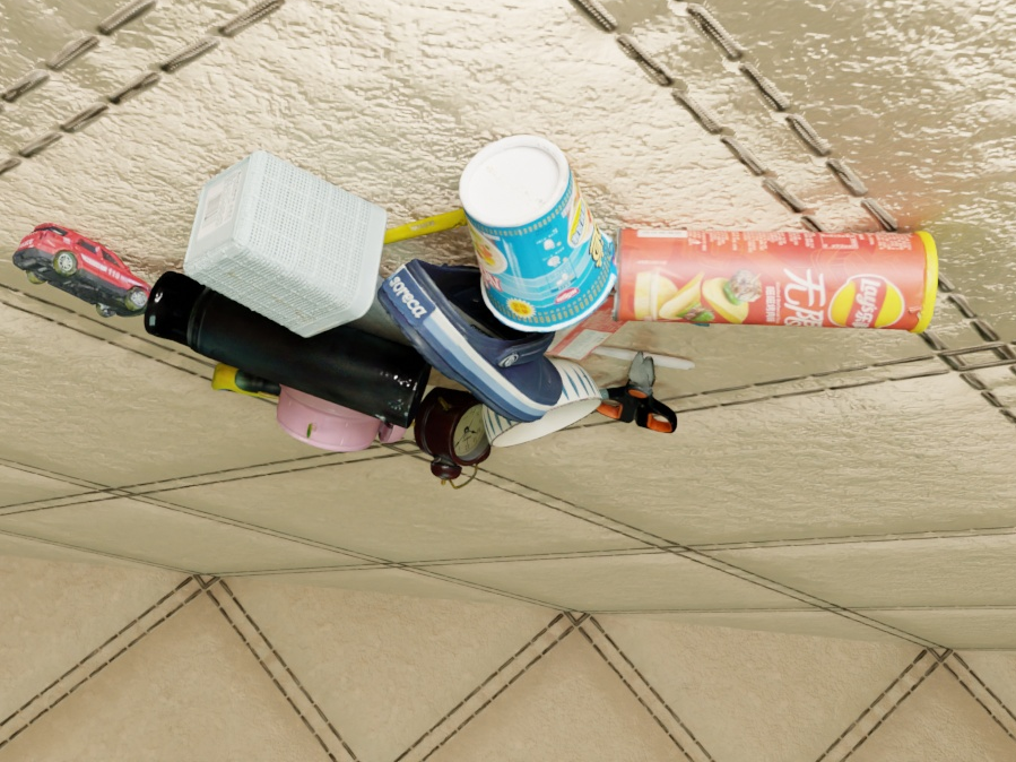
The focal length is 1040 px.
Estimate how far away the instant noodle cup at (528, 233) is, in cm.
68.5
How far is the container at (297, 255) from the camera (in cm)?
73.8
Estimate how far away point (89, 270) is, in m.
0.85
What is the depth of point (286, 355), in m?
0.87
